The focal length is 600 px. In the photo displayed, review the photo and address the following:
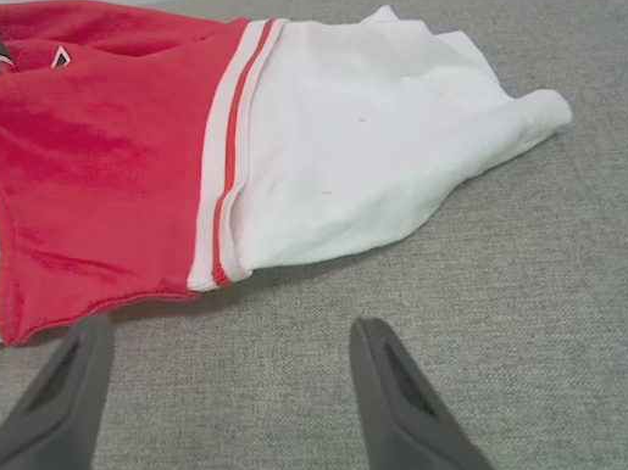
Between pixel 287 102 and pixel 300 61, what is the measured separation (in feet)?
0.064

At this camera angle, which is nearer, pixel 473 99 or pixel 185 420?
pixel 185 420

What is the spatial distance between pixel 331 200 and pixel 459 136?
0.048 meters

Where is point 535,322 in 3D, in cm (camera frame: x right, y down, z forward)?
(5.9, 2.4, 17.5)

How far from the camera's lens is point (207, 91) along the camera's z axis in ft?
0.672

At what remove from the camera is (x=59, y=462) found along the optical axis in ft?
0.253

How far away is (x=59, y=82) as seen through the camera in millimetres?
205

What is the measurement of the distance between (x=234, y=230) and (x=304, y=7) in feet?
0.599

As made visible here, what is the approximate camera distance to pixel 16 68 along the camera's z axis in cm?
22.8

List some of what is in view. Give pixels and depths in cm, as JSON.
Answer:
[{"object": "garment", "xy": [79, 118], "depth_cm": 19.8}]

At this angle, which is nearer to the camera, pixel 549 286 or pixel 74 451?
pixel 74 451

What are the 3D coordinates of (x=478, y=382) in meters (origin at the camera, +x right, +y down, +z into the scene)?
(0.041, 0.038, 0.164)

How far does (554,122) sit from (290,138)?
9.0 cm

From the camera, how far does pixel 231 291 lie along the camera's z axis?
18.7 centimetres

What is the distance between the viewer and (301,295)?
18.5 cm

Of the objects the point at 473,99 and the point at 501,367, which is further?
the point at 473,99

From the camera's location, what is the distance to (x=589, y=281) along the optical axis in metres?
0.182

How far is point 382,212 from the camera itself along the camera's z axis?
189 mm
